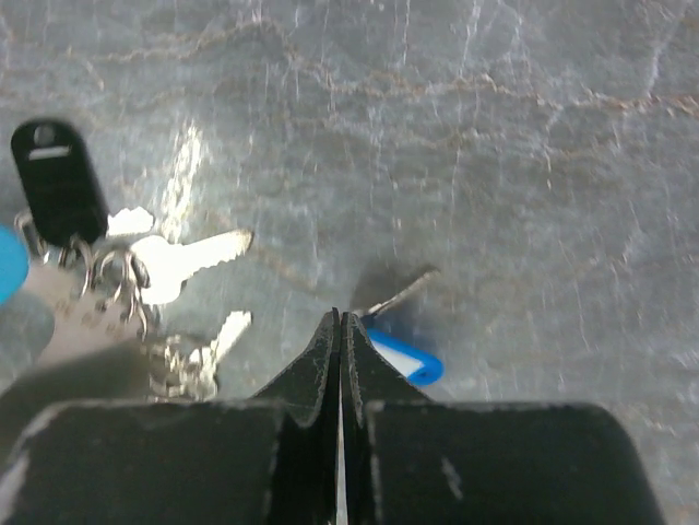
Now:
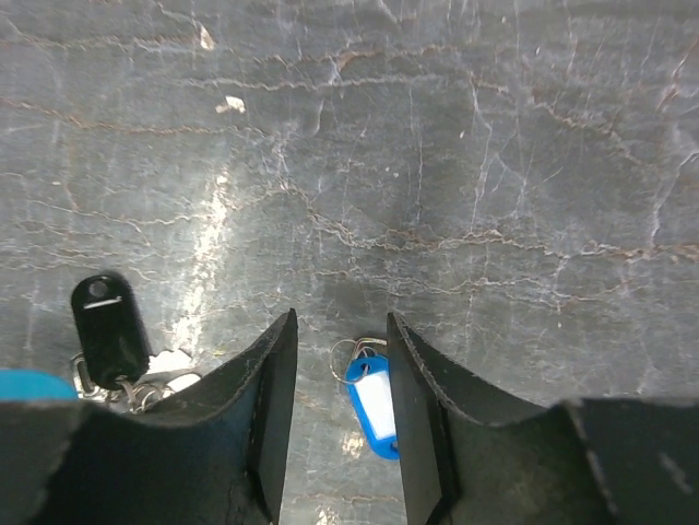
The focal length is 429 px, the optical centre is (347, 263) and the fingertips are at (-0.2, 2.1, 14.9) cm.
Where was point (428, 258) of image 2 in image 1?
[414, 106]
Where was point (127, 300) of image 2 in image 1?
[78, 150]
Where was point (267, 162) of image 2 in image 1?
out of view
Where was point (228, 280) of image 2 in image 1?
[194, 129]
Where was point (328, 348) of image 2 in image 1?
[305, 208]
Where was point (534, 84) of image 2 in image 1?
out of view
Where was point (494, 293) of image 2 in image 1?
[482, 147]
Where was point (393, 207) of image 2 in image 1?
[378, 45]
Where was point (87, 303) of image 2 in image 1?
[32, 154]
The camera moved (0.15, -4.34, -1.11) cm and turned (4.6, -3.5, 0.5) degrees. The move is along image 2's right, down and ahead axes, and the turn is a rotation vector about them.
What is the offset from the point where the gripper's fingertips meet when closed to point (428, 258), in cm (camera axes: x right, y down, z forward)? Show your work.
In image 1: (414, 106)
Lens distortion: small
Without the rotation = (414, 106) rotated by (-4.6, 3.5, -0.5) degrees = (438, 142)
Parallax in y = 142 − 258 = -116 px
Pixels from centre = 142 − 263 = -121 px
Depth = (focal length × move down − pixels from centre × move ahead) ÷ parallax = (429 × (-4.34) − (-121) × (-1.11)) ÷ (-116) = (-1861.86 − 134.31) ÷ (-116) = -1996.17 ÷ (-116) = 17.2 cm
Right of the camera = (x − centre x) × depth ÷ focal length = (428 − 347) × 17.2 ÷ 429 = 3.2 cm
Down from the camera = (y − centre y) × depth ÷ focal length = (258 − 263) × 17.2 ÷ 429 = -0.2 cm
From the fingertips = (right, down, depth) − fingertips = (3.2, -0.2, 17.2) − (-0.2, 2.1, 14.9) = (3.4, -2.3, 2.3) cm
Would closing now pinch that exact spot? no
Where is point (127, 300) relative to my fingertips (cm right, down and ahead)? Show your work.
In image 1: (78, 150)
Lens distortion: small
Without the rotation = (78, 150) rotated by (-4.6, 3.5, -0.5) degrees = (117, 192)
Parallax in y = 192 − 300 = -108 px
Pixels from centre = 192 − 263 = -71 px
Depth = (focal length × move down − pixels from centre × move ahead) ÷ parallax = (429 × (-4.34) − (-71) × (-1.11)) ÷ (-108) = (-1861.86 − 78.81) ÷ (-108) = -1940.67 ÷ (-108) = 18.0 cm
Right of the camera = (x − centre x) × depth ÷ focal length = (127 − 347) × 18.0 ÷ 429 = -9.2 cm
Down from the camera = (y − centre y) × depth ÷ focal length = (300 − 263) × 18.0 ÷ 429 = 1.6 cm
From the fingertips = (right, down, depth) − fingertips = (-9.2, 1.6, 18.0) − (-0.2, 2.1, 14.9) = (-9.0, -0.5, 3.1) cm
Would closing now pinch that exact spot? no
